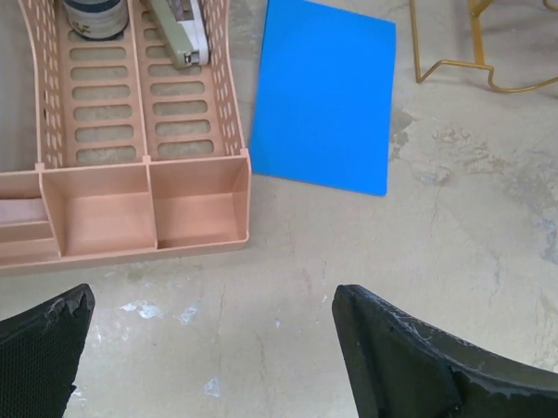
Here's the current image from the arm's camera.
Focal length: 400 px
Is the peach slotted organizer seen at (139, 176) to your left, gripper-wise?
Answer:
Yes.
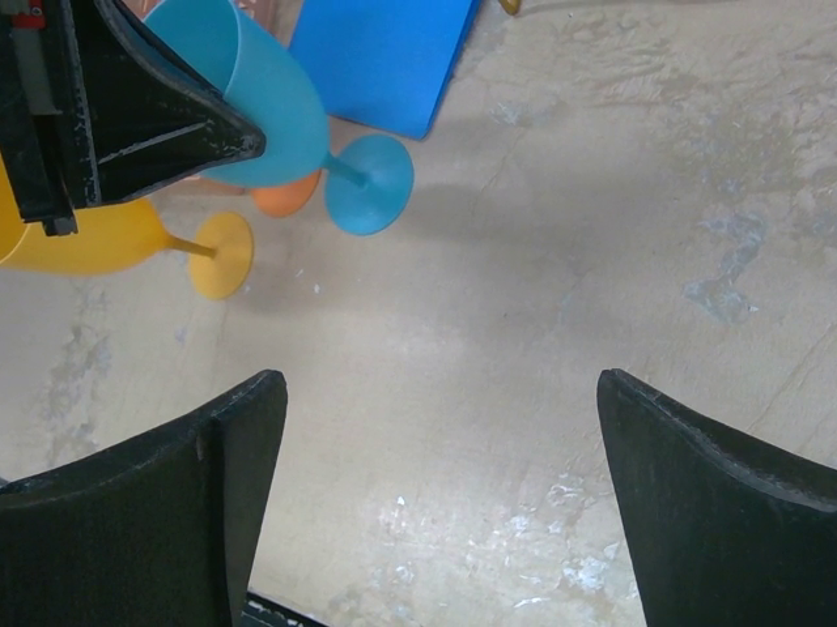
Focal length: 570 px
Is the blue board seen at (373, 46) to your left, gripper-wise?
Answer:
Yes.
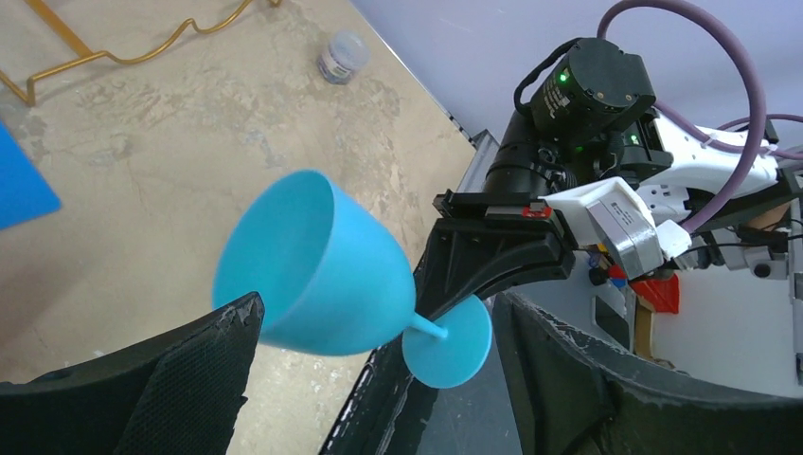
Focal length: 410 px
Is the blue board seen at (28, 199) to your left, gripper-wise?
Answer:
Yes.
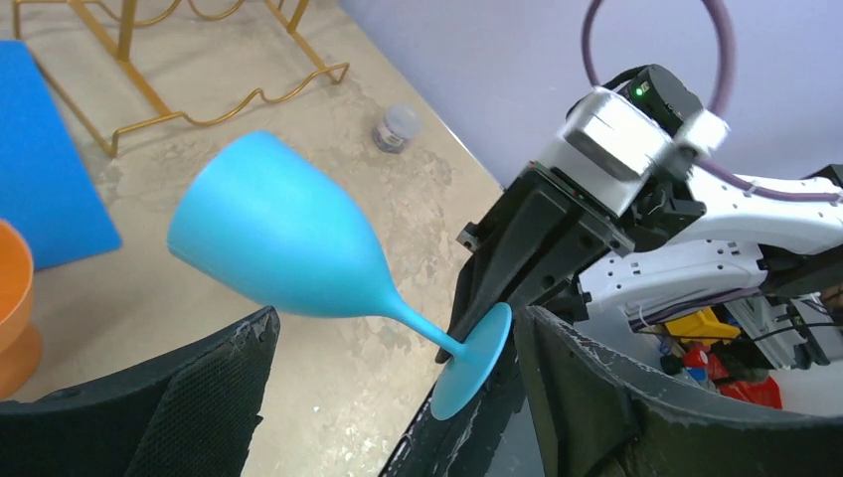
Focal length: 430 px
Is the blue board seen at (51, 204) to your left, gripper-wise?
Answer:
Yes.
